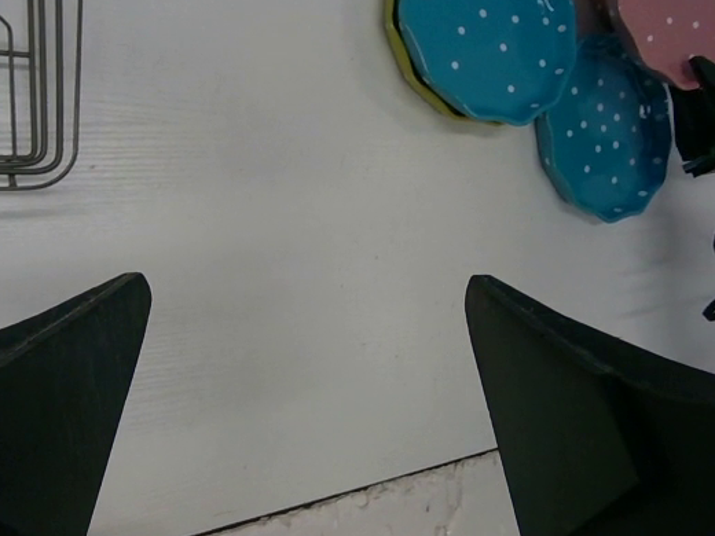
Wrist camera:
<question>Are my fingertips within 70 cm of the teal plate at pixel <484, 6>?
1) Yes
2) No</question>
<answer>1</answer>
